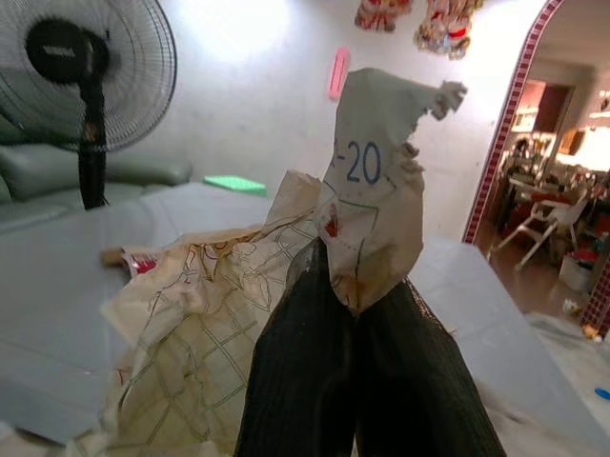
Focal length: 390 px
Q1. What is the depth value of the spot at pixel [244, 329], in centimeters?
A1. roughly 10.6 centimetres

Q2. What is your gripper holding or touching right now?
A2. My gripper is holding a crumpled, torn piece of pale printed paper.

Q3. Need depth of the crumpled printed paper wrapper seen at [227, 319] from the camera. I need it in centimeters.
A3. roughly 10.7 centimetres

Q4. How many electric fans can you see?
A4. One fan.

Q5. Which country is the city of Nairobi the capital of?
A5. Nairobi is the capital of Kenya.

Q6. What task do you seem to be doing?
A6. Picking up crumpled paper from the table.

